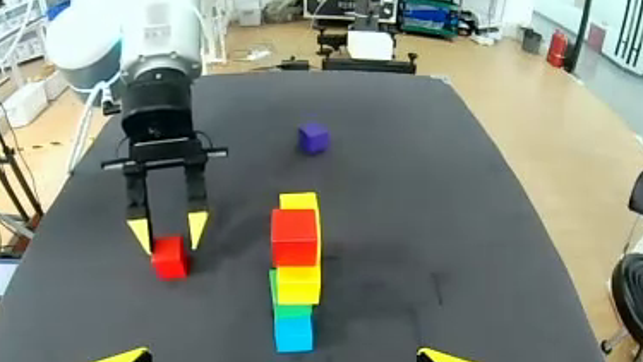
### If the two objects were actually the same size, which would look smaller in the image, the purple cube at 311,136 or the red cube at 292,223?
The purple cube

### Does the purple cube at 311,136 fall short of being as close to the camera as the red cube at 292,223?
Yes

